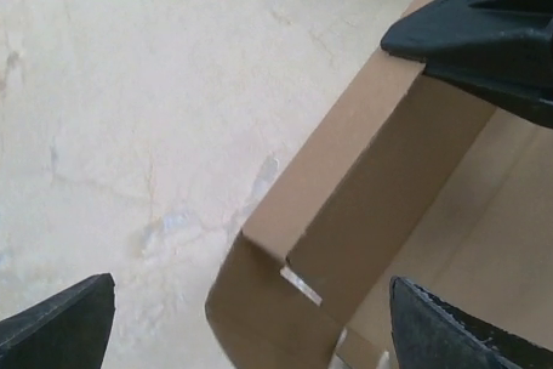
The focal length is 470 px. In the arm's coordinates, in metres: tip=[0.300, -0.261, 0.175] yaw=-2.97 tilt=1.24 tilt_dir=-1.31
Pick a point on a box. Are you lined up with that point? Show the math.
Box: at (523, 221)
Going straight down, the gripper lands at: (316, 340)
Gap right in the picture ≈ 0.129 m
Gap up in the picture ≈ 0.071 m
Picture right, in the arm's axes = (cos(yaw), sin(yaw)) = (cos(-2.97), sin(-2.97)) = (-0.985, -0.171)
Picture up, in the arm's axes = (-sin(yaw), cos(yaw)) = (0.171, -0.985)
Move = gap right × picture right + gap up × picture up = 0.129 × (-0.985, -0.171) + 0.071 × (0.171, -0.985) = (-0.115, -0.092) m
Goal = tip + move = (0.300, -0.261) + (-0.115, -0.092) = (0.185, -0.353) m
Distance to move = √((-0.115)² + (-0.092)²) = 0.147 m
Lined up (within 0.02 m)? 0.147 ≥ 0.02, so no
